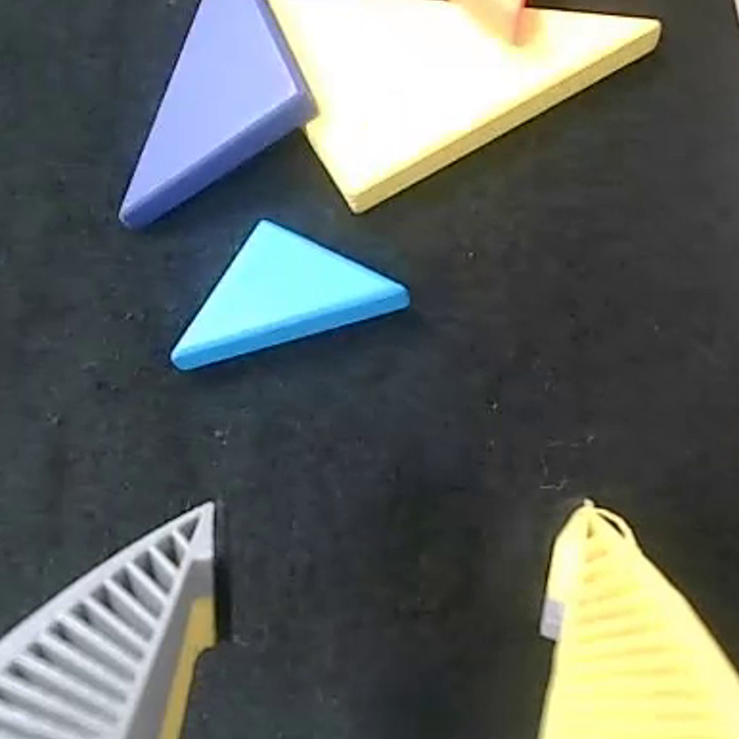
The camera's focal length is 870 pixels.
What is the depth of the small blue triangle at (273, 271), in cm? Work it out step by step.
Real size ≈ 2.5 cm
Endpoints: (260, 223), (293, 339)
Size in pixels = √((293 − 260)² + (339 − 223)²) = 121 px
Depth = focal length × real size ÷ size in pixels = 870 × 2.5 ÷ 121 = 18.0 cm
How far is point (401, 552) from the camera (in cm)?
15.8
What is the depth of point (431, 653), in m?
0.151
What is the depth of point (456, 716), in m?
0.147
